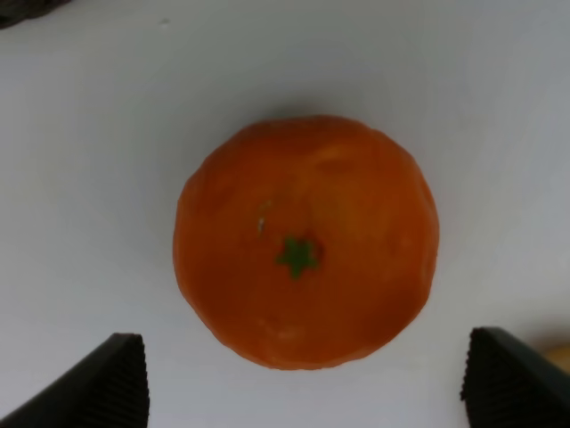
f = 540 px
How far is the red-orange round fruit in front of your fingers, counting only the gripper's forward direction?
27 millimeters forward.
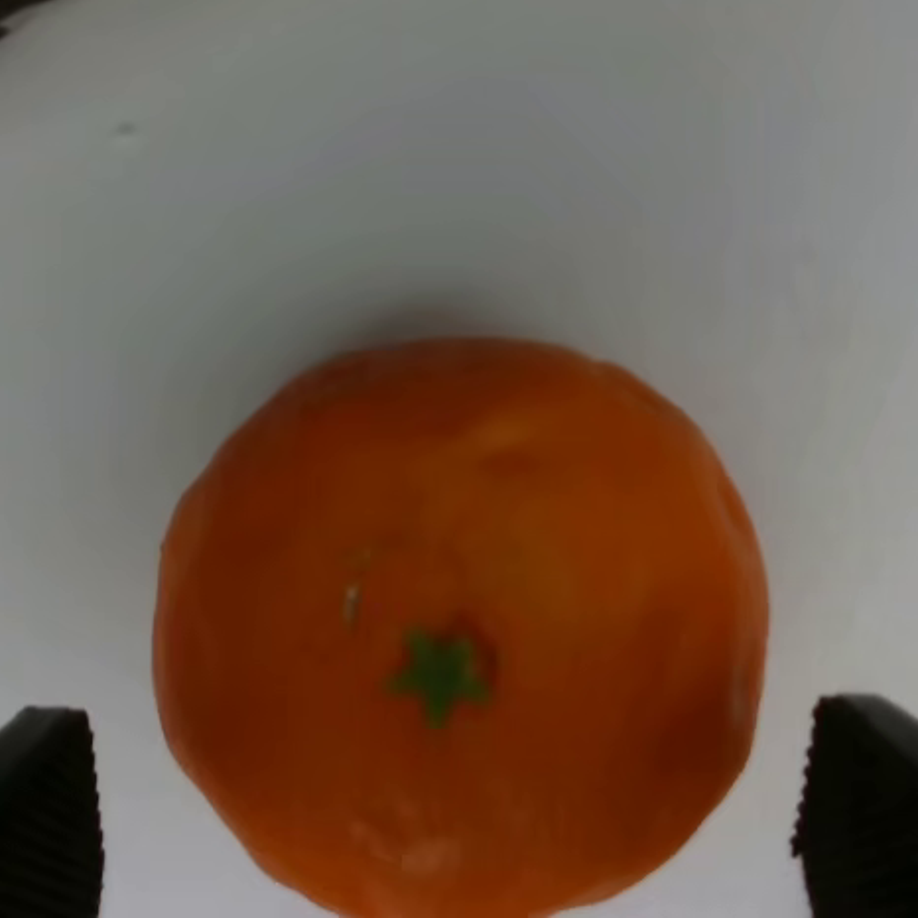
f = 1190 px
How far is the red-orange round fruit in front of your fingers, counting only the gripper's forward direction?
14 millimeters forward.
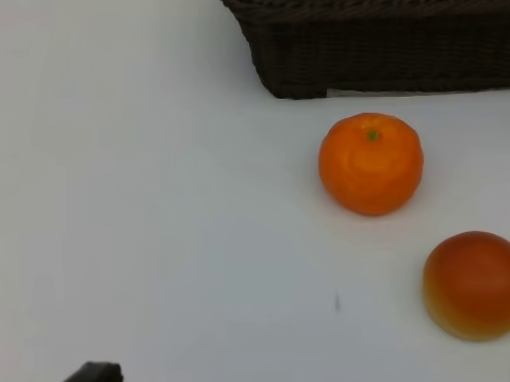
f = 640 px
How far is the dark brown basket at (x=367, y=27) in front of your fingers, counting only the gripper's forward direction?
356 millimeters forward.
